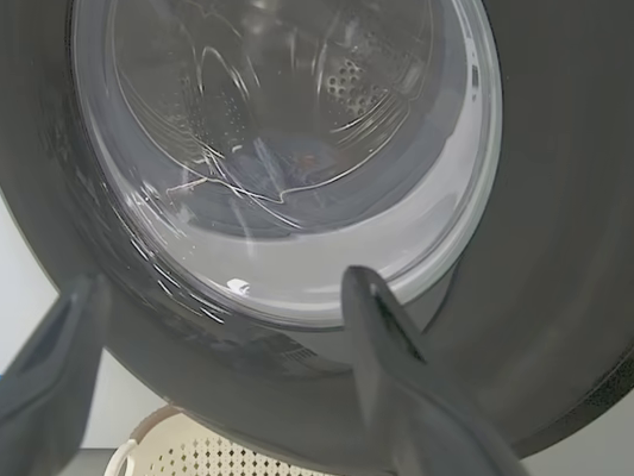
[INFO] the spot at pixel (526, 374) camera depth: 12 inches
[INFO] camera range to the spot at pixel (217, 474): 23 inches
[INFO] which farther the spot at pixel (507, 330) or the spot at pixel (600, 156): the spot at pixel (507, 330)
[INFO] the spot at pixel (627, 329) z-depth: 10 inches
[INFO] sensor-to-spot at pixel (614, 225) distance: 10 inches
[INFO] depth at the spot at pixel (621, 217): 10 inches
